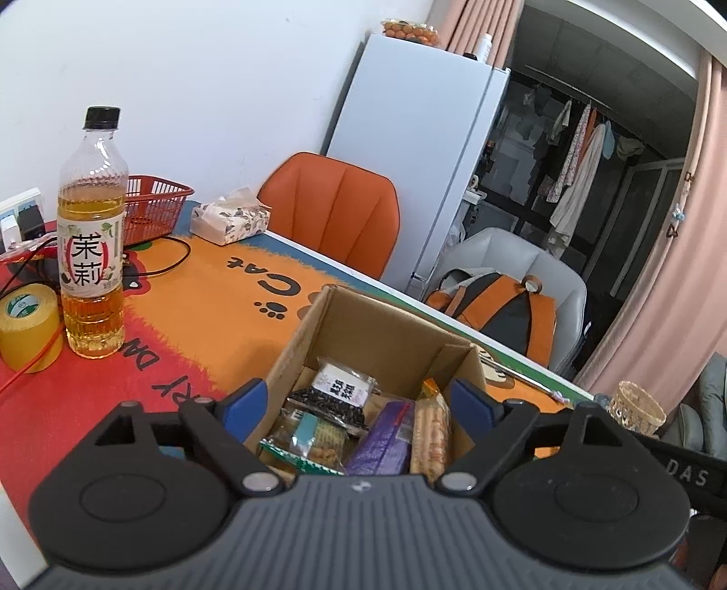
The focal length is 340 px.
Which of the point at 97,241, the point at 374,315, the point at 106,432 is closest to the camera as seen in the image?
the point at 106,432

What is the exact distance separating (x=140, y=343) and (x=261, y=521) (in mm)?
321

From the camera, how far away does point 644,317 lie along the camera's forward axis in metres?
1.250

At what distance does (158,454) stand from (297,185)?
109.4 cm

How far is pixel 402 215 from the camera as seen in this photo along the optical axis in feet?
3.835

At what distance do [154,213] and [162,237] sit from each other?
6.2 cm

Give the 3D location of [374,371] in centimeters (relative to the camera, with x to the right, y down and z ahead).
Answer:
(1.4, 6.8, 33.6)

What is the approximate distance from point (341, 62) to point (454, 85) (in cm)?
40.6

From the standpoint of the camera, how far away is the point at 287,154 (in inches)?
40.95

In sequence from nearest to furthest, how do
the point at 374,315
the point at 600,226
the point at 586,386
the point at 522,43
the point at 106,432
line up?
the point at 106,432
the point at 374,315
the point at 586,386
the point at 522,43
the point at 600,226

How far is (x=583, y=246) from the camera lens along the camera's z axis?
2.756m

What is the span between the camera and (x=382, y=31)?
101.0 centimetres

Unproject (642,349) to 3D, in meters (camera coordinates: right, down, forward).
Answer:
(1.471, 0.244, 1.296)

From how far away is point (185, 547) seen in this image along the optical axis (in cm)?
3.8

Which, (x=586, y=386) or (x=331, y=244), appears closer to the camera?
(x=331, y=244)

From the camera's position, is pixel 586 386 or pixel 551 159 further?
pixel 551 159

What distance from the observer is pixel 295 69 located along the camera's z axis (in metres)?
0.826

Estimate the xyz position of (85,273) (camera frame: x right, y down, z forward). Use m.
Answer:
(-0.222, -0.024, 0.206)

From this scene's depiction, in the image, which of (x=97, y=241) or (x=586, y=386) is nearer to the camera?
(x=97, y=241)

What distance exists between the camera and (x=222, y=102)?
0.681 m

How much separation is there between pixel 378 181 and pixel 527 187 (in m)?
2.492

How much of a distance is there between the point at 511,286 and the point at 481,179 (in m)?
2.518

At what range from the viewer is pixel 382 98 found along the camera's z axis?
104.8cm
